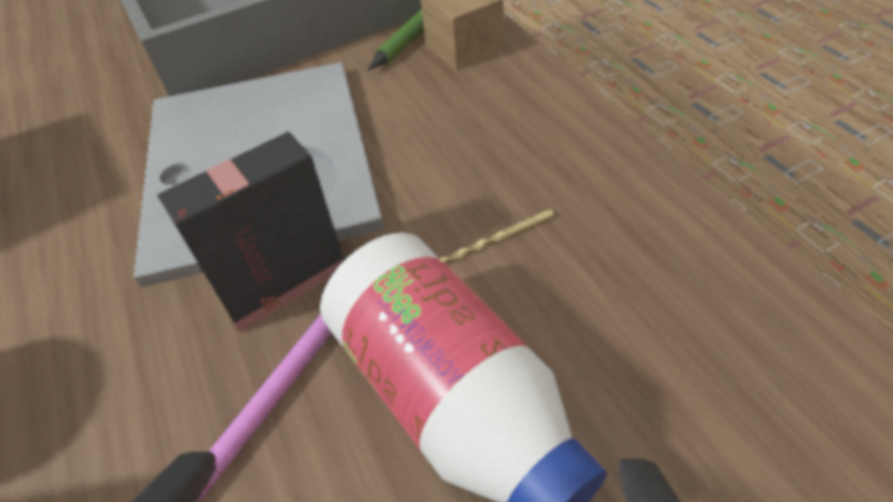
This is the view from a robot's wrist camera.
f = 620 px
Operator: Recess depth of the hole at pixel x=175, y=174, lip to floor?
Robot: 0.2 inches
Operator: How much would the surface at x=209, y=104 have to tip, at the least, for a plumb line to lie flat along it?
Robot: 90°
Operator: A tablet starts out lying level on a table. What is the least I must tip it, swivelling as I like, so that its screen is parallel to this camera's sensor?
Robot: 39°
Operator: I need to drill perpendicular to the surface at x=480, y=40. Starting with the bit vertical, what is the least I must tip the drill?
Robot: 90°
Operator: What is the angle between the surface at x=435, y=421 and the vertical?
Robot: 40°
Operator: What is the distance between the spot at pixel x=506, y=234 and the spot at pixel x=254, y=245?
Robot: 4.4 inches
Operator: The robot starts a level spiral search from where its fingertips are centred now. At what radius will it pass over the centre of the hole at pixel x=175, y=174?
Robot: 9.2 inches
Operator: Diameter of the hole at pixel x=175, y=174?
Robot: 0.6 inches
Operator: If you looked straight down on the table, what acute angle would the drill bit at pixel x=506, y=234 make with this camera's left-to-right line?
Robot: 27°
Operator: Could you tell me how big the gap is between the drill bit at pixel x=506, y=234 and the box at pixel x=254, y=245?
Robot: 1.6 inches
